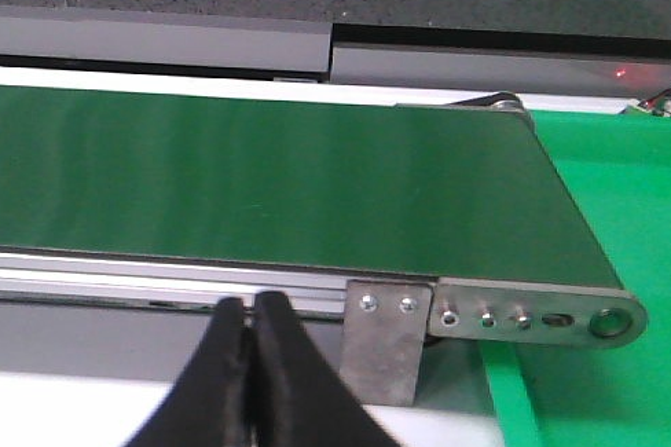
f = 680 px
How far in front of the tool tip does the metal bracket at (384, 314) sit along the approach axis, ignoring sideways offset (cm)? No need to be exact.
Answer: 14 cm.
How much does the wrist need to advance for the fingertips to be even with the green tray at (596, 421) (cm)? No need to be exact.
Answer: Close to 14 cm.
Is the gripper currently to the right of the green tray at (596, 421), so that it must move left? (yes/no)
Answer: no
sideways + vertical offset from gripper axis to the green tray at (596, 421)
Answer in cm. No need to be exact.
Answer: The alignment correction needed for the green tray at (596, 421) in the gripper frame is 15 cm to the right and 14 cm down.
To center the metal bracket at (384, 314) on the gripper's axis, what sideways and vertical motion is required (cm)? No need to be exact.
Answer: You'd move 5 cm to the right and 8 cm down.
